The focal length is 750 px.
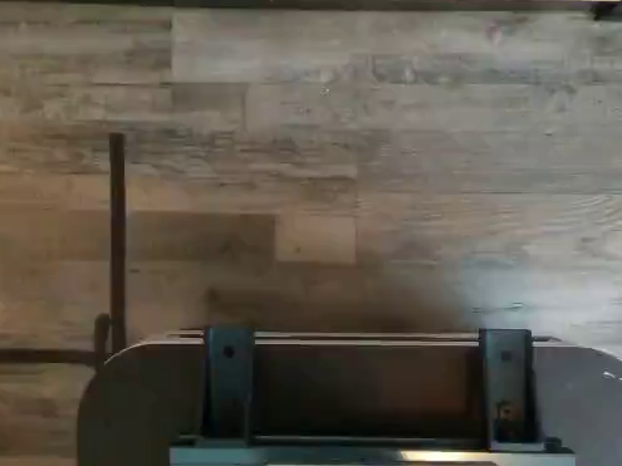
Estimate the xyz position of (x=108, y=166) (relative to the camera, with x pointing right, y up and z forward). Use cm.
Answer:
(-26.7, 8.8, 100.1)

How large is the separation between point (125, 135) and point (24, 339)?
30.0 centimetres

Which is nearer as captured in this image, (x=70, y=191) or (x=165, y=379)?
(x=165, y=379)

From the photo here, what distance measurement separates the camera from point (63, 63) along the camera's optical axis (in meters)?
1.00

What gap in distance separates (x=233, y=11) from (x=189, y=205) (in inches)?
10.30

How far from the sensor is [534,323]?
987 mm

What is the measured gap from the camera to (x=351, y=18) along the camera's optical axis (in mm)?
996

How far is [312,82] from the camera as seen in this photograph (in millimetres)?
996

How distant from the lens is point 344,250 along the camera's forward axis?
99.2cm

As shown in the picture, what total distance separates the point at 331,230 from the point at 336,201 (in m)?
0.04

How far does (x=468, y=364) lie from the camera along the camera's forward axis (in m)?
0.66

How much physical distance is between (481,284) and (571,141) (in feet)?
0.72

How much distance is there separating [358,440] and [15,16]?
736 millimetres

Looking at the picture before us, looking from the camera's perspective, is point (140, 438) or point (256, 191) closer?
point (140, 438)

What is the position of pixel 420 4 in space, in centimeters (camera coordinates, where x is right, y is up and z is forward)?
(13.9, 29.1, 96.6)

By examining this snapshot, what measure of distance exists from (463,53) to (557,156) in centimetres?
18.2

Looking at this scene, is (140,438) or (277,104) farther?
(277,104)

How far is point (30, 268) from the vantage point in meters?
1.00

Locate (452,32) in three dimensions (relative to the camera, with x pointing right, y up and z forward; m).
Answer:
(0.185, 0.262, 0.992)

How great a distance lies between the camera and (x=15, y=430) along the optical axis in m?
1.00

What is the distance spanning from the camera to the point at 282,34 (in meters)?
1.00
